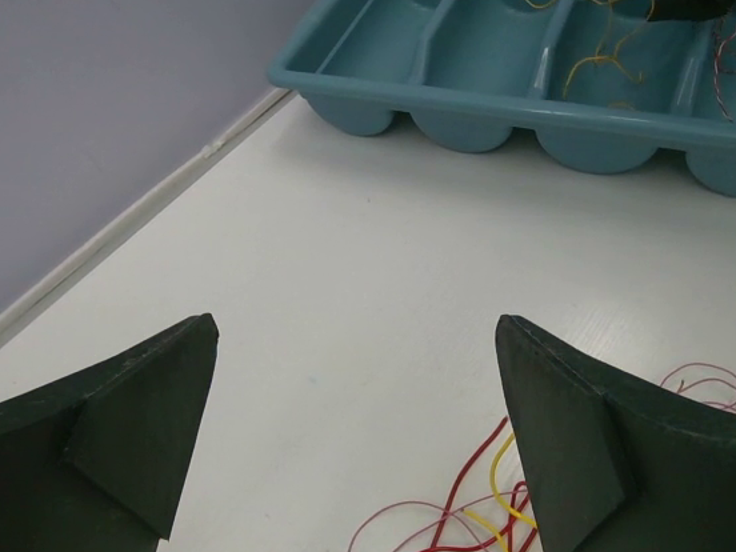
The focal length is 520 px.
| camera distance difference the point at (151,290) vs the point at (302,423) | 4.4 inches |
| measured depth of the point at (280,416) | 16.1 inches |
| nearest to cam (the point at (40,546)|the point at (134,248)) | the point at (40,546) |
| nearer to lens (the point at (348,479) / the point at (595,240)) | the point at (348,479) |
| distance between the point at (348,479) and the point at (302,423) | 2.3 inches |
